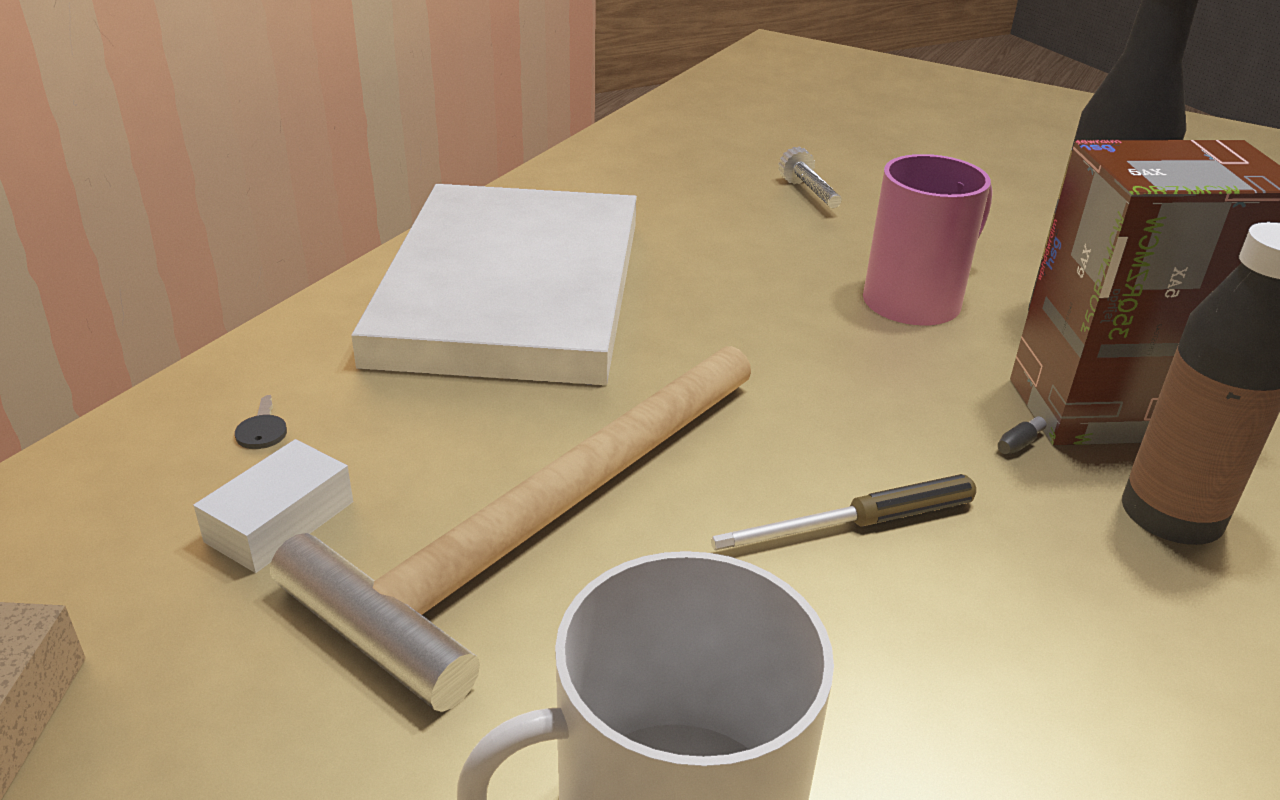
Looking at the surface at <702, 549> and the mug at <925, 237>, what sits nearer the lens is the surface at <702, 549>.
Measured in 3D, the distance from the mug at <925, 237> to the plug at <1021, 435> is 15.0 cm.
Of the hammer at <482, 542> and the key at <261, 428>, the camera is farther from the key.
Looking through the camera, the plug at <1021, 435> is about 60.2 cm away.
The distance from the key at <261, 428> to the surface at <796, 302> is 35.5 cm.
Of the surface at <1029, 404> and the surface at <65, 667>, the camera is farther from the surface at <1029, 404>.
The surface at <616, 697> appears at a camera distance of 42.2 cm.
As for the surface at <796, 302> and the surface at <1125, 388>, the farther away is the surface at <796, 302>.
